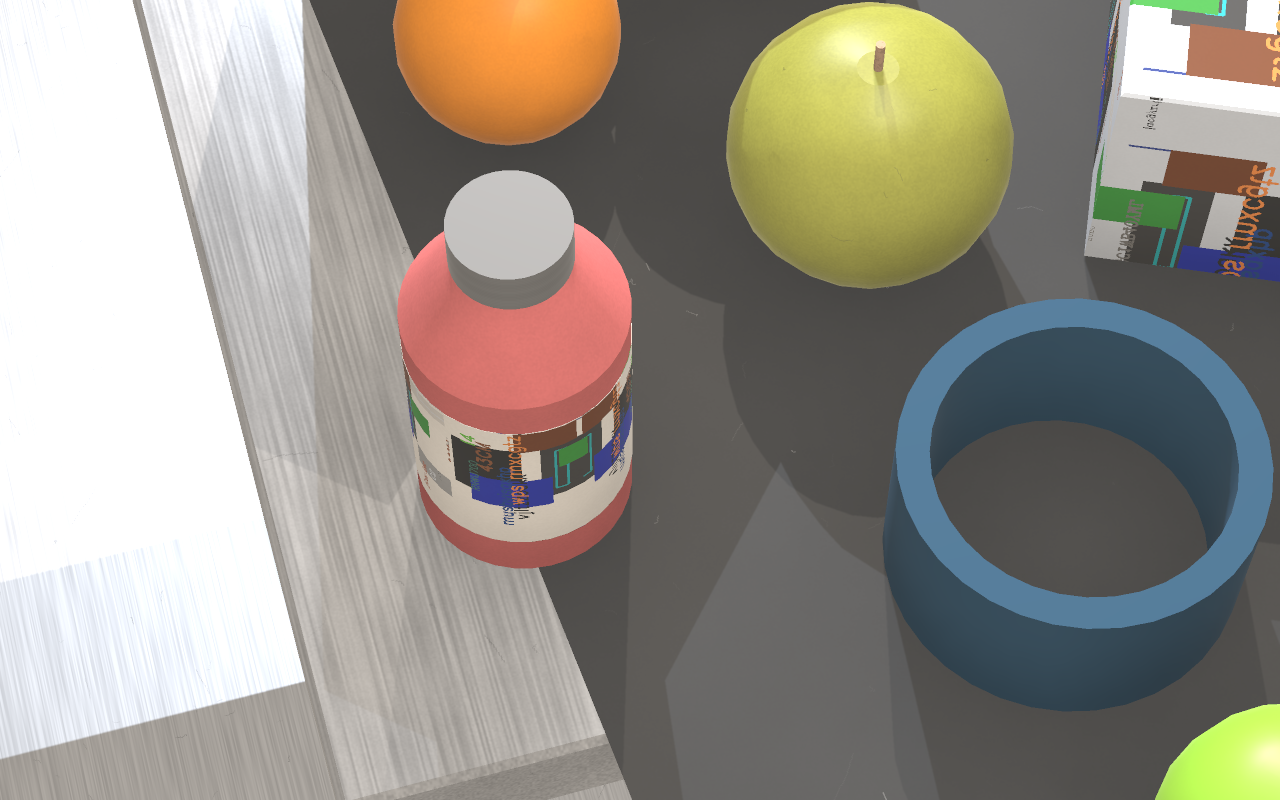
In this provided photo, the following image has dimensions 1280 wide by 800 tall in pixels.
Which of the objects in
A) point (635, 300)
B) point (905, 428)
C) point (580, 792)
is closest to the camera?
point (905, 428)

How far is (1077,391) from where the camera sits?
0.81 metres

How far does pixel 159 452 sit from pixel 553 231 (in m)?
1.00

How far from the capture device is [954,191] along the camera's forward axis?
80.0 cm

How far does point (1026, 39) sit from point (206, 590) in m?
0.85

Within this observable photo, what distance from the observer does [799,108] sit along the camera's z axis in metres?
0.80

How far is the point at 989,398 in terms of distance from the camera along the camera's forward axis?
80.7 cm

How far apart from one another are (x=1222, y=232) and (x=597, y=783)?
222 millimetres

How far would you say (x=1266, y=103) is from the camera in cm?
78.5

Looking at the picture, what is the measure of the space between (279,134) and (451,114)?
0.195 feet

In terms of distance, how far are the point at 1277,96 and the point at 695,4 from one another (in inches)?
7.30

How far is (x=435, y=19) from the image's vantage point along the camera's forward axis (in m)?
0.83

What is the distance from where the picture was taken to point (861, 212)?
0.80 meters

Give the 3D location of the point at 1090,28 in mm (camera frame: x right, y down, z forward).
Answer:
(129, -106, 891)

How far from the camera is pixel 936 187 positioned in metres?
0.80

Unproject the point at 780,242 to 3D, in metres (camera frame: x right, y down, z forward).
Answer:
(0.037, -0.041, 0.816)

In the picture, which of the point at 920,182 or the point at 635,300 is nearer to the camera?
the point at 920,182

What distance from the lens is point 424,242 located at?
85.5 cm

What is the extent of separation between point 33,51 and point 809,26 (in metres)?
1.08

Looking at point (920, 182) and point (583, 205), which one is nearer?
point (920, 182)

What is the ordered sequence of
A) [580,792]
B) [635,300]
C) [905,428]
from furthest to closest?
1. [580,792]
2. [635,300]
3. [905,428]

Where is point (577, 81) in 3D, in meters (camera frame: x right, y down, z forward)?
(-0.017, -0.086, 0.837)
